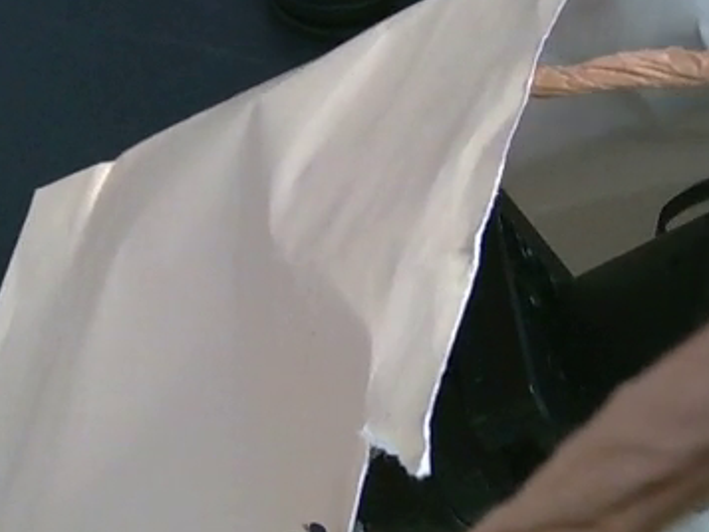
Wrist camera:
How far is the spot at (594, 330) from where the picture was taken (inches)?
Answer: 6.3 inches
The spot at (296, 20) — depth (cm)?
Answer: 48.2 centimeters
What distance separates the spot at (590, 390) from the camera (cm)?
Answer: 15.4 centimeters
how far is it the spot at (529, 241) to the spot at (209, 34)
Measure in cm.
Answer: 36.6 centimeters
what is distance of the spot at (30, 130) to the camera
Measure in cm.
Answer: 44.5 centimeters
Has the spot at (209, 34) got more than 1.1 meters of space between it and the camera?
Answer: no
